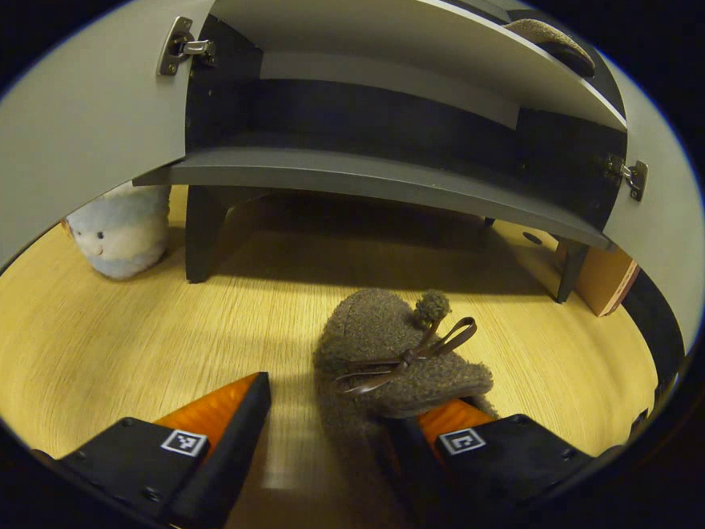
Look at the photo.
**Work out how far the surface at [518, 318] is from the shoe cabinet seen at [371, 181]. Round it.**
roughly 24 centimeters

**Work out how far the wooden floor seen at [130, 333] is from the camera's viewpoint. Round it.**
roughly 14 centimeters

**Compare the depth of the shoe cabinet seen at [371, 181] and the surface at [328, 303]; which is closer to the camera?**
the shoe cabinet seen at [371, 181]

**checking depth order, the surface at [356, 268] or the plush toy seen at [120, 228] nearer the camera?**
the plush toy seen at [120, 228]

**Verify: the surface at [498, 364] has smaller depth from the camera than the surface at [502, 327].**
yes

**Depth difference? the surface at [518, 318] vs. the surface at [209, 217]. Round it.**
roughly 6 centimeters

**what's the real distance the plush toy seen at [120, 228] to the wooden floor seen at [130, 333]
Round it.**
roughly 10 centimeters

**I'd like the distance from the camera to the surface at [458, 232]. Round it.**
roughly 39 centimeters

